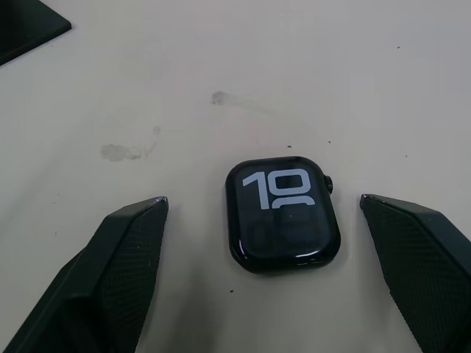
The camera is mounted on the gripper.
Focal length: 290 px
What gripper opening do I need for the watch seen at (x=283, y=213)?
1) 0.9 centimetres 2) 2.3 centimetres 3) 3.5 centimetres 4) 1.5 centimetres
3) 3.5 centimetres
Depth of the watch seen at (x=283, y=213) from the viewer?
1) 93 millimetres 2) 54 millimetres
1) 93 millimetres
